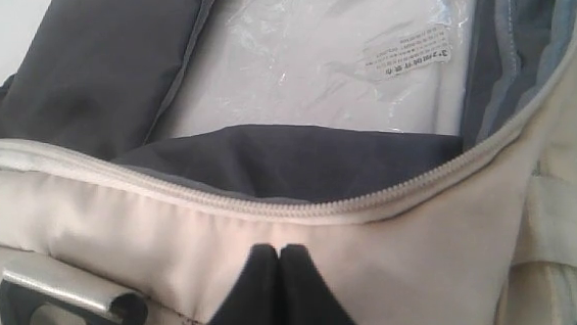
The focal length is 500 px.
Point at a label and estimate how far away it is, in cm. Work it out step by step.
Pixel: (426, 47)
Endpoints: (366, 65), (448, 41)
Span in the image = sqrt((448 - 366)**2 + (65 - 41)**2) = 85 px
Real span ~ 4.9 cm
Depth = focal length * real span / span in the image = 500 * 4.9 / 85 = 28.8 cm
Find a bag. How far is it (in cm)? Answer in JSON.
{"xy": [137, 267], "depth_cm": 14.9}
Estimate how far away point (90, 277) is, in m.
0.15
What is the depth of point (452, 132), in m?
0.27
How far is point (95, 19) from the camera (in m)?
0.34
